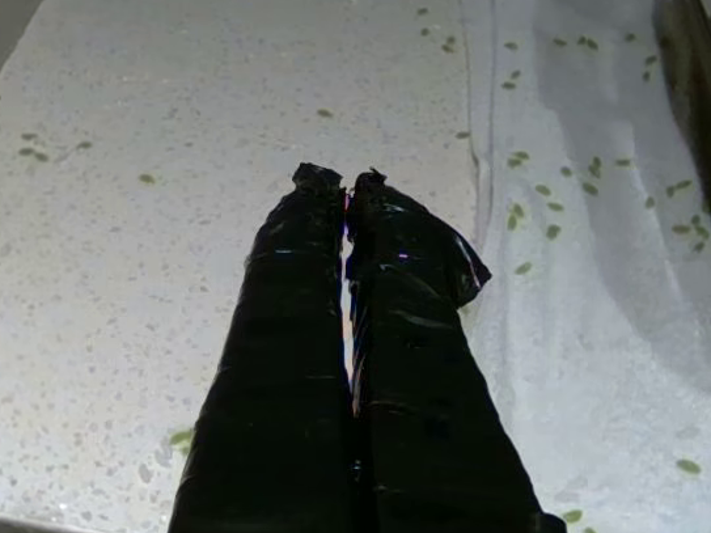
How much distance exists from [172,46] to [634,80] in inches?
10.67

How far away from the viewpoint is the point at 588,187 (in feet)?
1.494

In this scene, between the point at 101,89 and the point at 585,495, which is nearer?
the point at 585,495

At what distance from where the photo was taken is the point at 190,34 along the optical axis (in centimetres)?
51.7

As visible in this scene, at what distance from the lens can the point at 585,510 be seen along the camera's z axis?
0.340 meters

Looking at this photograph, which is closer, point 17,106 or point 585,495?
point 585,495

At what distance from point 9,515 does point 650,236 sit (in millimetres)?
320

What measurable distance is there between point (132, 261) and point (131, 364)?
0.058 meters

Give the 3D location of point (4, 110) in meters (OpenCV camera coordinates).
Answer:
(-0.194, -0.087, 0.452)

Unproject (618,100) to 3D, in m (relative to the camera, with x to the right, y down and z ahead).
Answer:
(0.147, -0.094, 0.502)

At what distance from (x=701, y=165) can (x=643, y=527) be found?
0.702ft

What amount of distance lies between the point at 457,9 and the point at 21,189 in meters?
0.301

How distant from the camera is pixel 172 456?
337 mm

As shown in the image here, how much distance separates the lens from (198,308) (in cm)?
38.4

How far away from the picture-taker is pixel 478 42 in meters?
0.535

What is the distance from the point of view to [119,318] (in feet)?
1.232

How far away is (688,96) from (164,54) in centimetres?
30.2

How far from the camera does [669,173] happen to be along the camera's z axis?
46.5 centimetres

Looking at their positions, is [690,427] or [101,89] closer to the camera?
[690,427]

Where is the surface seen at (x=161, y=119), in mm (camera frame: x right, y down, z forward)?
(-108, -82, 463)

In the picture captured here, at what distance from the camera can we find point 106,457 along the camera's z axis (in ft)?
1.094
